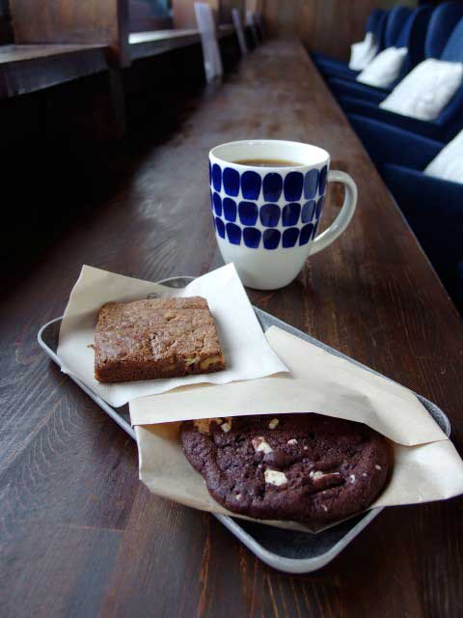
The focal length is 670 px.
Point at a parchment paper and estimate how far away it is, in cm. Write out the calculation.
Pixel: (301, 396)
Opposite edges: (130, 402), (417, 399)
Size in the image = sqrt((417 - 130)**2 + (402 - 399)**2) = 287 px
Actual size ~ 14.7 cm
Distance from the camera = focal length * actual size / size in the image = 670 * 14.7 / 287 = 34.3 cm
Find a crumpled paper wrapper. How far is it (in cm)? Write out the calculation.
Pixel: (128, 289)
Opposite edges: (61, 327), (263, 335)
Size in the image = sqrt((263 - 61)**2 + (335 - 327)**2) = 202 px
Actual size ~ 12.4 cm
Distance from the camera = focal length * actual size / size in the image = 670 * 12.4 / 202 = 41.1 cm
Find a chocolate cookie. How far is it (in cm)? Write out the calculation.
Pixel: (288, 465)
Opposite edges: (184, 452), (387, 475)
Size in the image = sqrt((387 - 184)**2 + (475 - 452)**2) = 204 px
Actual size ~ 9.6 cm
Distance from the camera = focal length * actual size / size in the image = 670 * 9.6 / 204 = 31.5 cm
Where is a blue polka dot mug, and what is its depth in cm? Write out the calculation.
Pixel: (273, 208)
Opposite edges: (269, 289), (277, 140)
Size in the image = sqrt((277 - 269)**2 + (289 - 140)**2) = 149 px
Actual size ~ 10.2 cm
Distance from the camera = focal length * actual size / size in the image = 670 * 10.2 / 149 = 45.9 cm
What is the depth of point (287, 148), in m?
0.490
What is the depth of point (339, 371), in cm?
36.8
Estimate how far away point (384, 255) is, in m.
0.565
